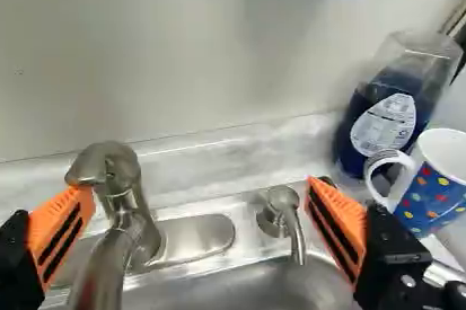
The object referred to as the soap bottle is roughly 21.8cm long.
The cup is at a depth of 29.1cm.
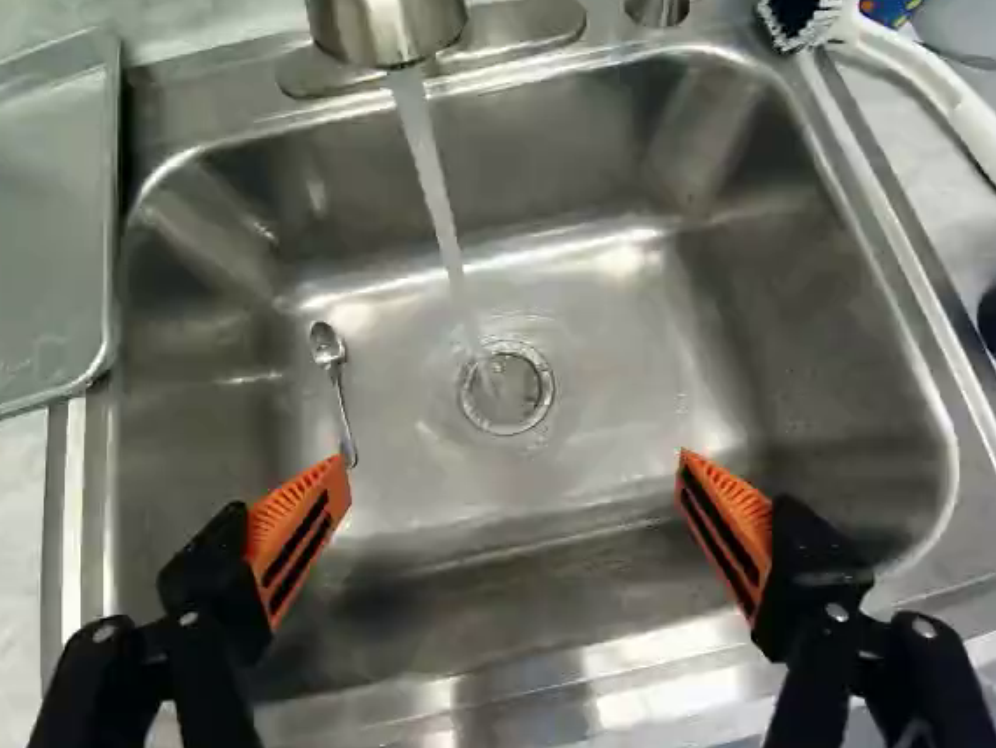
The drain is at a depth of 49.4cm.
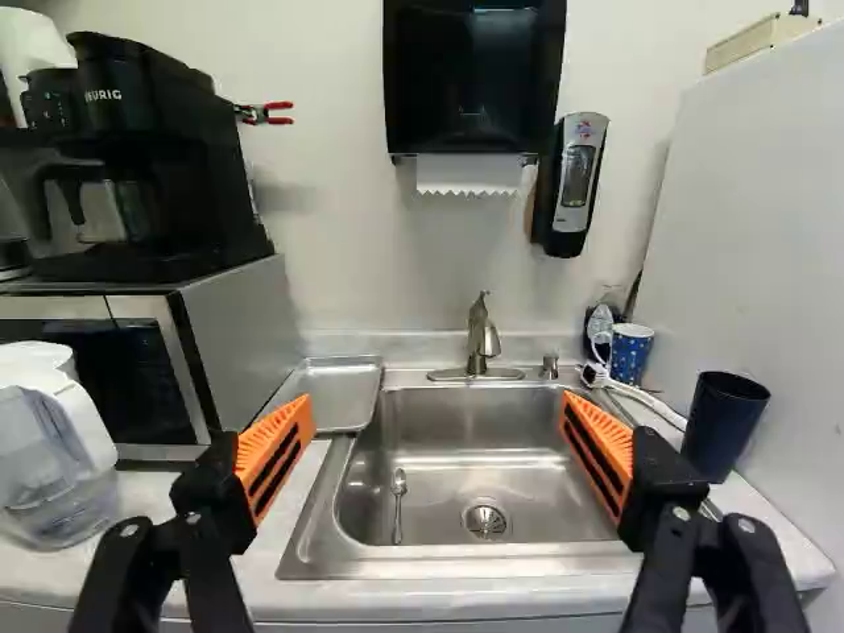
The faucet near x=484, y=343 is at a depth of 60.1cm.
